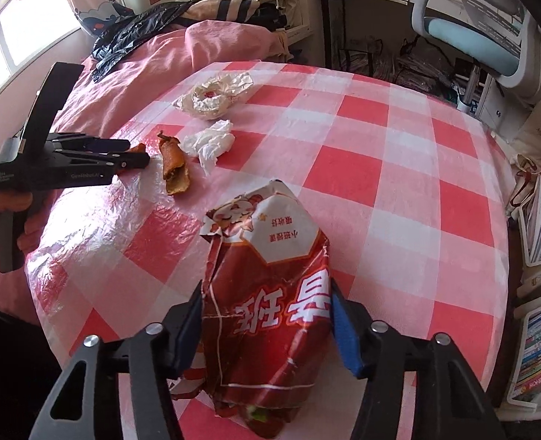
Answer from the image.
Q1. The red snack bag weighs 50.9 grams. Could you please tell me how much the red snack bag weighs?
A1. 50.9 grams

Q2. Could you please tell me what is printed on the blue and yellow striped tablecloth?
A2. The tablecloth is actually red and white with a checked pattern, not blue and yellow stripes.

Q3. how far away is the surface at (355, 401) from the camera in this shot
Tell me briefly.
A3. I'd say 8.5 cm.

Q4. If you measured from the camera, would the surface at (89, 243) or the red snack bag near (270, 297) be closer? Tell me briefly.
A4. Closer: the red snack bag near (270, 297)

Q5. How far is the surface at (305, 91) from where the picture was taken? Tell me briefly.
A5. The surface at (305, 91) sits about 25.3 cm away.

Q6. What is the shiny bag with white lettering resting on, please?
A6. On the table's cloth covering.

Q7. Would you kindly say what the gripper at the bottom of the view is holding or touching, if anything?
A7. The black gripper's jaws are on either side of the red snack bag and seem to be gripping it.

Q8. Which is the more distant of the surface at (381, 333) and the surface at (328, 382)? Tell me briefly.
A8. The surface at (328, 382) sits farther back.

